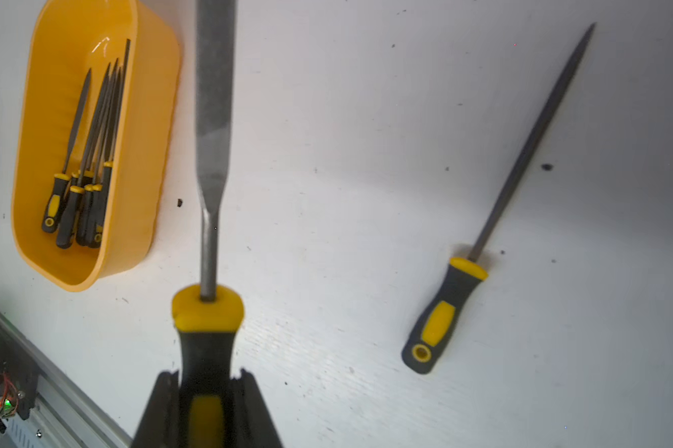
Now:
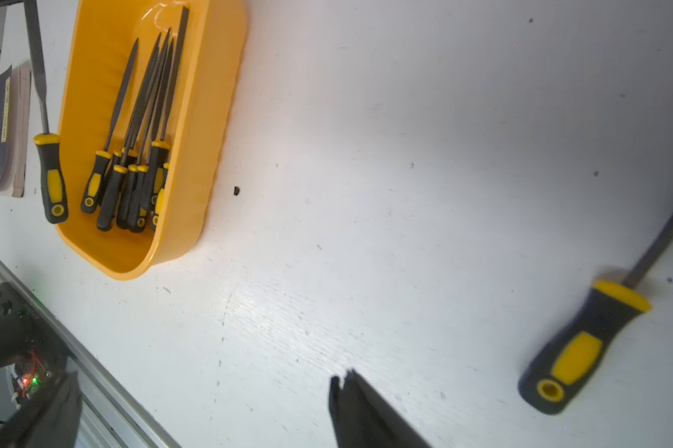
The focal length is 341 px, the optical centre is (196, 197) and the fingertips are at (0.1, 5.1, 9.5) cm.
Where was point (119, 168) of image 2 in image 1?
[76, 189]
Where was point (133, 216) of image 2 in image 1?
[90, 233]
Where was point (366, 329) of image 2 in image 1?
[289, 318]
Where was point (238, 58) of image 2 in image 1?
[174, 84]
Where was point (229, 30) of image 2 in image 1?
[160, 60]
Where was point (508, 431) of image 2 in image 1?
[402, 394]
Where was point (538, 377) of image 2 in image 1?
[413, 343]
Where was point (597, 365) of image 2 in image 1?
[453, 327]
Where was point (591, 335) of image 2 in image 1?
[447, 303]
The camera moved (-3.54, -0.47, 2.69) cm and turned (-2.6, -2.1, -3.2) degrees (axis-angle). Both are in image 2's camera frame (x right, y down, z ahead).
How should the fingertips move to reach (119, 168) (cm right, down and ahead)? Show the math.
Same point in image 1: (76, 189)
Lens distortion: small
Corrected for the turn = (76, 189) rotated by (2.6, 2.1, 3.2) degrees = (91, 167)
Shift in x = 91 - 119 = -28 px
Pixels from centre = 91 - 196 = -105 px
Depth = (focal length * move right - pixels from centre * move ahead) / shift = (341 * (-3.54) - (-105) * 2.69) / (-28) = (-1207.14 - (-282.45)) / (-28) = -924.69 / (-28) = 33.0 cm
Right of the camera ≈ -7.4 cm
Down from the camera ≈ -2.6 cm
From the fingertips = (right, down, depth) - fingertips = (-7.4, -2.6, 33.0) - (0.1, 5.1, 9.5) = (-7.5, -7.7, 23.5) cm
Between the fingers? no
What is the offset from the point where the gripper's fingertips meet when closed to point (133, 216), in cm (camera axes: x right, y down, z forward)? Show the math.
Same point in image 1: (90, 233)
Lens distortion: small
Corrected for the turn = (90, 233) rotated by (2.6, 2.1, 3.2) degrees = (103, 212)
Shift in x = 103 - 133 = -30 px
Pixels from centre = 103 - 196 = -93 px
Depth = (focal length * move right - pixels from centre * move ahead) / shift = (341 * (-3.54) - (-93) * 2.69) / (-30) = (-1207.14 - (-250.17)) / (-30) = -956.97 / (-30) = 31.9 cm
Right of the camera = (x - centre x) * depth / focal length = (133 - 196) * 31.9 / 341 = -5.9 cm
Down from the camera = (y - centre y) * depth / focal length = (216 - 197) * 31.9 / 341 = 1.8 cm
From the fingertips = (right, down, depth) - fingertips = (-5.9, 1.8, 31.9) - (0.1, 5.1, 9.5) = (-6.0, -3.3, 22.4) cm
Between the fingers? no
